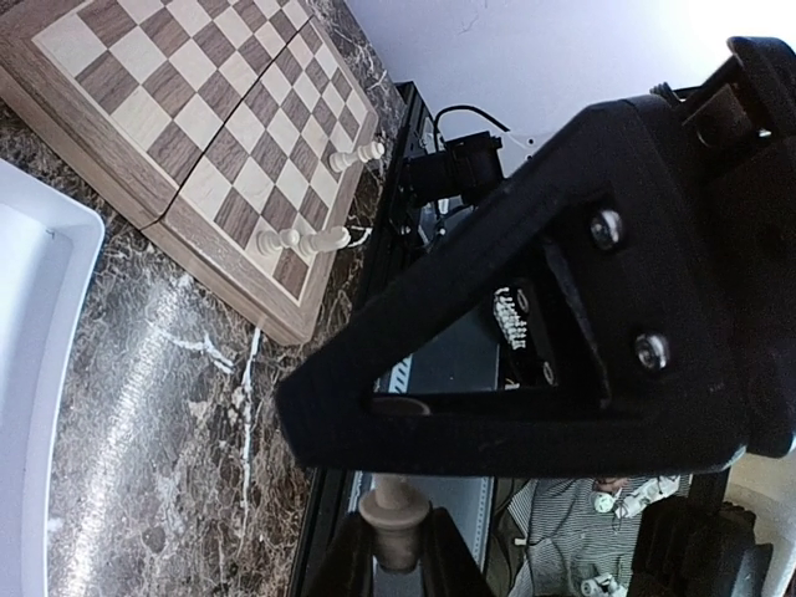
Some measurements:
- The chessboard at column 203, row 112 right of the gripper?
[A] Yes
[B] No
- B
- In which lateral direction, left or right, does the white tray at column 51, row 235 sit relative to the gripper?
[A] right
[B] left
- B
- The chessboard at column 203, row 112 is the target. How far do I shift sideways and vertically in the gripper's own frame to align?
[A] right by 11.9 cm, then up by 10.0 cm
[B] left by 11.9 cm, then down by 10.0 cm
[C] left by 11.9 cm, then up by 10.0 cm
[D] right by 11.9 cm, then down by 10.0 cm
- C
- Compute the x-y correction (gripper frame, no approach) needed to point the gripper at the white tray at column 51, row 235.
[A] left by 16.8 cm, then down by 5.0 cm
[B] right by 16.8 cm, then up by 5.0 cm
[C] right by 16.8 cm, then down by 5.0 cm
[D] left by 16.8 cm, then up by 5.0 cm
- D
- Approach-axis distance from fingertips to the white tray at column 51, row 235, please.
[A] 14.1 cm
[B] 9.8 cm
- B
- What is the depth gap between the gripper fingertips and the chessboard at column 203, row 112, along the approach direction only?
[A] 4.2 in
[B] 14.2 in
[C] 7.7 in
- C
